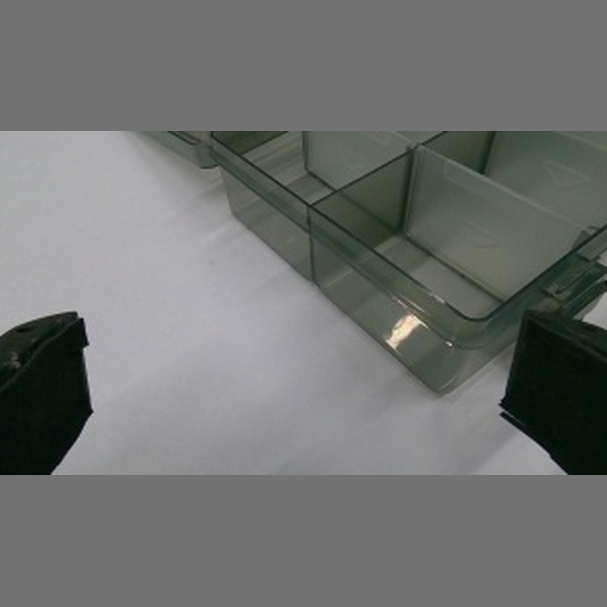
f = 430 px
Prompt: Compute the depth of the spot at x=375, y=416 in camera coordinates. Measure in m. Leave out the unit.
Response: 0.140

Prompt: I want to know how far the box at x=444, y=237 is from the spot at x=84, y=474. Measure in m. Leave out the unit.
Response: 0.153

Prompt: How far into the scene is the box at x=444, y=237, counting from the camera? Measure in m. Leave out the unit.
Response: 0.171

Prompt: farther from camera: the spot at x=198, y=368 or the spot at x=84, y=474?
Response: spot at x=198, y=368

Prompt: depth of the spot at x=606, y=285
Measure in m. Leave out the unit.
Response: 0.128

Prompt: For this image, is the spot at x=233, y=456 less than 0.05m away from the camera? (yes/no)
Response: No

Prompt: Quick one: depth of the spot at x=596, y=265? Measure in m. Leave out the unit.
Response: 0.125

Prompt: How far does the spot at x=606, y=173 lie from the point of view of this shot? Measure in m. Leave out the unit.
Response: 0.163

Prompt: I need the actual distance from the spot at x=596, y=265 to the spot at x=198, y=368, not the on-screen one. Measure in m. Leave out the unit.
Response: 0.126

